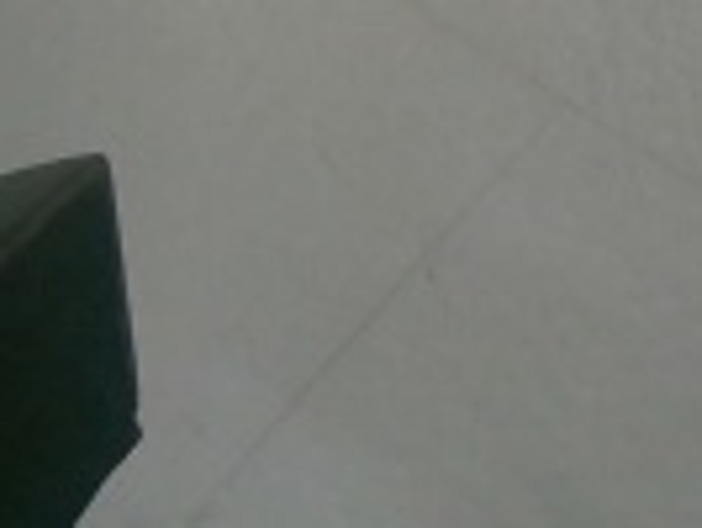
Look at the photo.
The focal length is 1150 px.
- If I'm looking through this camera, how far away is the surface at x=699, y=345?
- About 18.3cm from the camera.
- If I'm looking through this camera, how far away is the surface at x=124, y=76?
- About 23.3cm from the camera.
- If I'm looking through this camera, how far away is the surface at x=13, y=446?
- About 7.6cm from the camera.
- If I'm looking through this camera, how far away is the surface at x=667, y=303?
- About 18.8cm from the camera.
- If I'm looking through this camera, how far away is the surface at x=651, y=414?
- About 18.1cm from the camera.
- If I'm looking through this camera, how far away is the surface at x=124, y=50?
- About 23.6cm from the camera.
